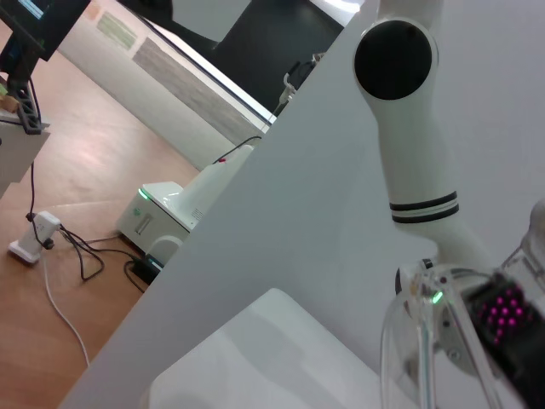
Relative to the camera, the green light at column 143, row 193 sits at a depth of 7.4 feet.
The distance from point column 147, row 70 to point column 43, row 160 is 9.6 feet.
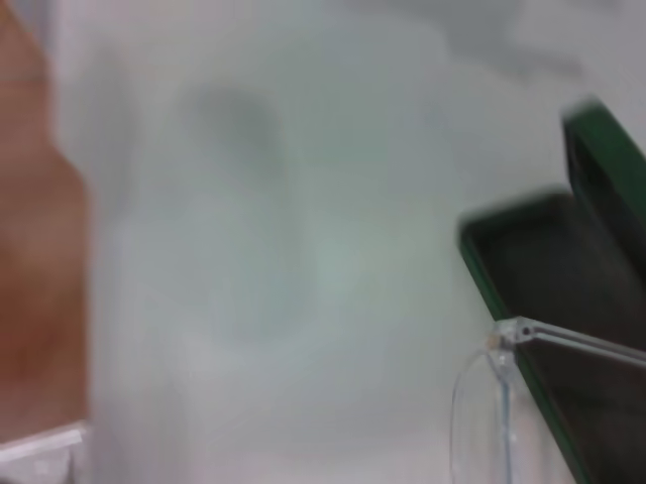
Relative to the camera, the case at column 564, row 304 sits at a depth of 1.0 feet.
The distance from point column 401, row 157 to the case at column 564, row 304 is 0.4 feet.
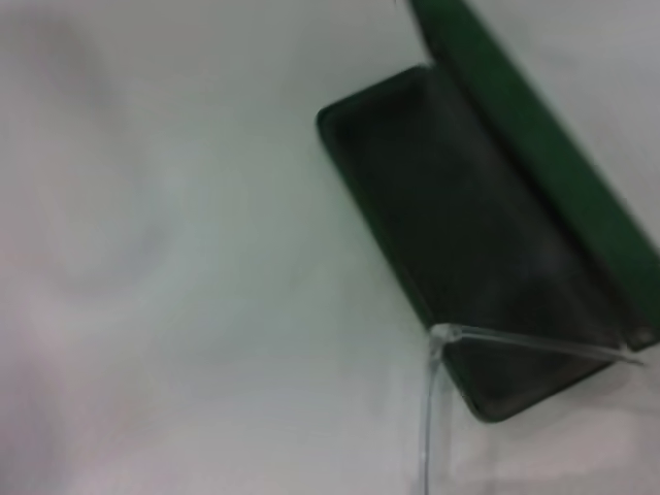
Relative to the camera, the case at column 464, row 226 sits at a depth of 1.0 feet.
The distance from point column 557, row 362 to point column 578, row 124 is 0.4 feet.
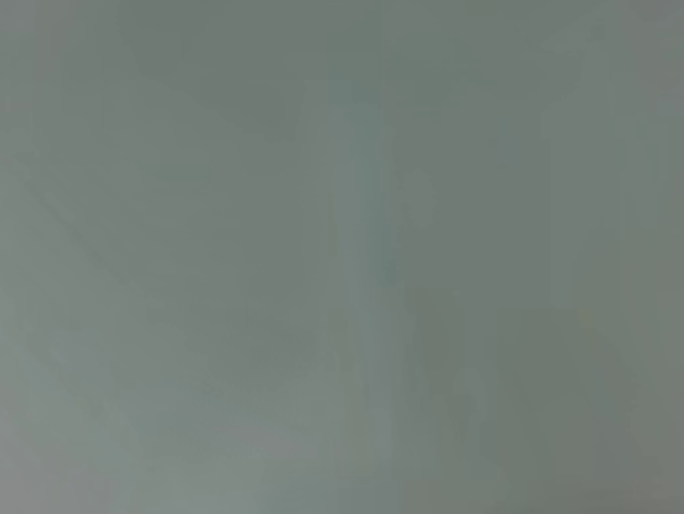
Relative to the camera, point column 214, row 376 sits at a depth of 0.8 feet.
